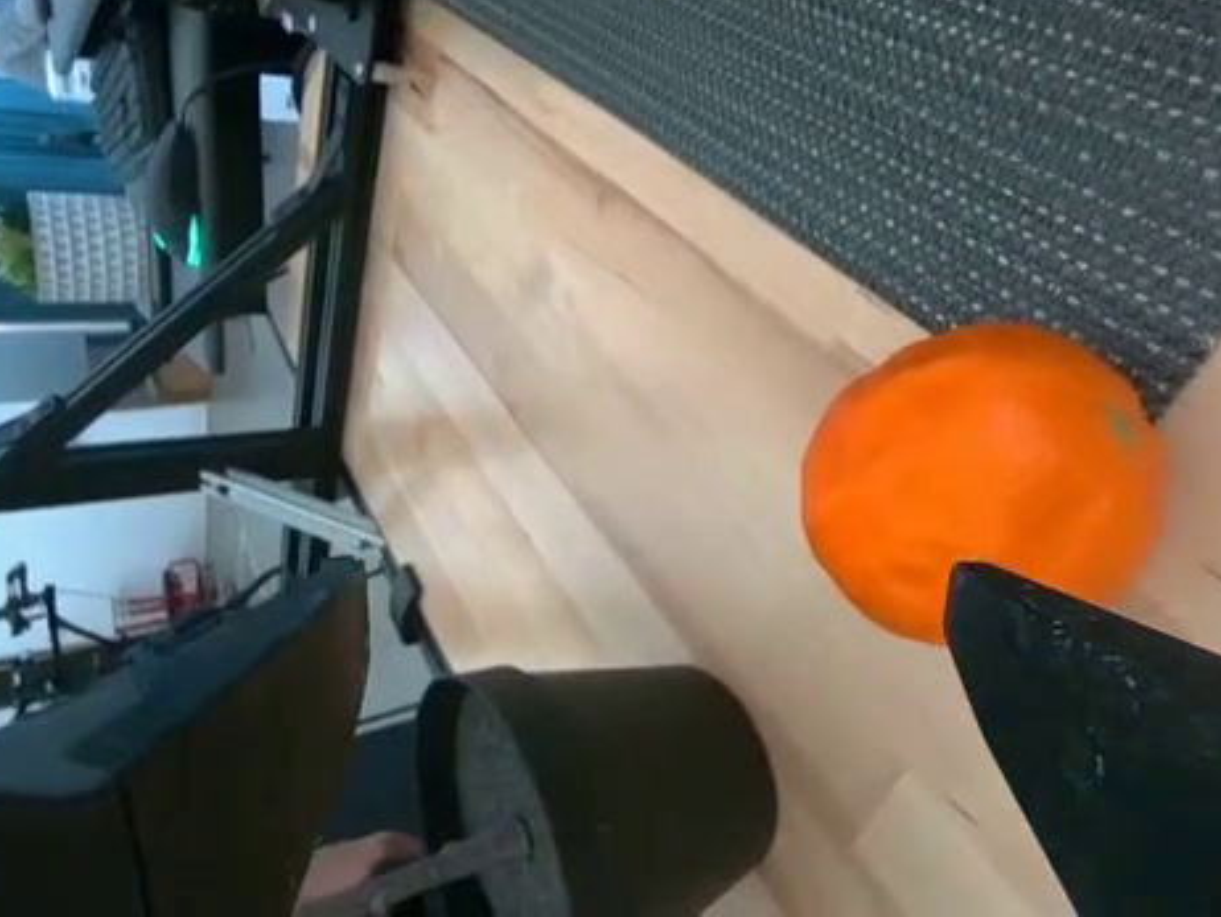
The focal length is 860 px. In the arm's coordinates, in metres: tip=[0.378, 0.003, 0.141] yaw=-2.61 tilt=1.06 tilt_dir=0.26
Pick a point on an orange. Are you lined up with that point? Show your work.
Orange: pixel (981, 482)
Going straight down, the gripper lands at: (1119, 513)
Offset right in the image ≈ -0.015 m
Offset up in the image ≈ 0.006 m
Image right, in the arm's axes = (cos(yaw), sin(yaw)) = (cos(-2.61), sin(-2.61)) = (-0.862, -0.507)
Image up, in the arm's axes = (-sin(yaw), cos(yaw)) = (0.507, -0.862)
Move = offset right * image right + offset up * image up = -0.015 * (-0.862, -0.507) + 0.006 * (0.507, -0.862) = (0.016, 0.002) m
New position = tip + move = (0.378, 0.003) + (0.016, 0.002) = (0.394, 0.005) m
Distance to move = sqrt(0.016^2 + 0.002^2) = 0.016 m
Lined up (within 0.02 m)? 0.016 < 0.02, so yes
